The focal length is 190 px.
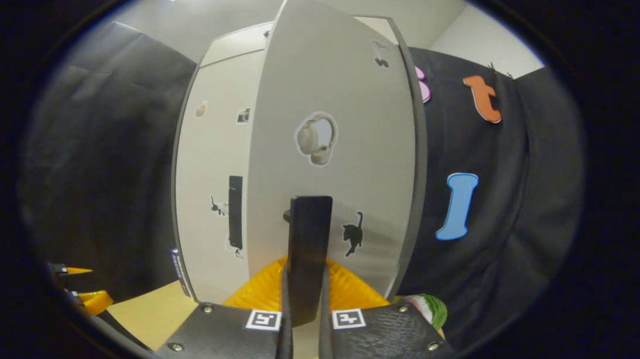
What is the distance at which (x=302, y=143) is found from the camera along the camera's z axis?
15.9cm

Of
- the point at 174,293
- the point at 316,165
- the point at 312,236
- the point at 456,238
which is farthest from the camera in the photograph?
the point at 456,238

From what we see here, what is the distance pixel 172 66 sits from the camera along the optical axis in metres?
0.316

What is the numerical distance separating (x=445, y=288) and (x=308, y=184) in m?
0.949

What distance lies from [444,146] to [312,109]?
0.607 meters

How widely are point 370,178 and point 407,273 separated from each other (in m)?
0.709

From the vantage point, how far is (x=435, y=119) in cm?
56.7

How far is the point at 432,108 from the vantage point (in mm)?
570

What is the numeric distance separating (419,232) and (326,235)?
0.626 meters

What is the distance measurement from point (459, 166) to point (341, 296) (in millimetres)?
683

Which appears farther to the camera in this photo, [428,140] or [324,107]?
[428,140]

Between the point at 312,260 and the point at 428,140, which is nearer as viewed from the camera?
the point at 312,260

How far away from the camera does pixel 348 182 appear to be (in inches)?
6.88

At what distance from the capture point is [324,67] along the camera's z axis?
0.548 ft

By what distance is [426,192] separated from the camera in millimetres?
588

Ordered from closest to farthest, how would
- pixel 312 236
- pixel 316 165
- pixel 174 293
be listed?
pixel 312 236 < pixel 316 165 < pixel 174 293

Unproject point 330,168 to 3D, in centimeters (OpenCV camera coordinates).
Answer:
(1.0, -1.2, 16.8)

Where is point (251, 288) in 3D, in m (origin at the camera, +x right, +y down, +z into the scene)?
(-0.041, 0.076, 0.091)

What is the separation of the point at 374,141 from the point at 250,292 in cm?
18.5

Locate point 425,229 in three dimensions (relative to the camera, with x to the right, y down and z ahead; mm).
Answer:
(398, 206, 600)

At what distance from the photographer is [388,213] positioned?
0.195 meters

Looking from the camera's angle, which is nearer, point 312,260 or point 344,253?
point 312,260

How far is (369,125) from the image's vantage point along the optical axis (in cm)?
18.5
